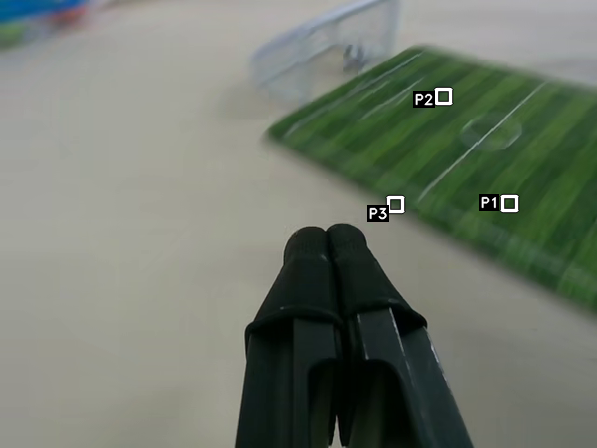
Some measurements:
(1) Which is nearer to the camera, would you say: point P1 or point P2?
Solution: Point P1.
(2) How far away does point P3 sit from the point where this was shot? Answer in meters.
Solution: 0.186 m.
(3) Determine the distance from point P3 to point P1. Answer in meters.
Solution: 0.055 m.
